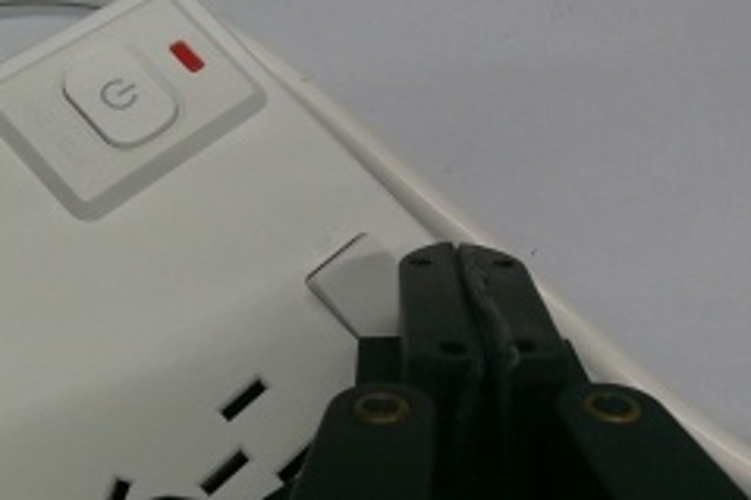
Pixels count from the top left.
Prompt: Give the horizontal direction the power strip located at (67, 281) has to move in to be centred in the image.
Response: right

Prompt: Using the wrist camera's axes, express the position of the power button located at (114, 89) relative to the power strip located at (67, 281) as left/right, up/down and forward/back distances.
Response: right: 0.3 centimeters, up: 3.2 centimeters and forward: 0.9 centimeters

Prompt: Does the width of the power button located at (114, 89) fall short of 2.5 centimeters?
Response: yes

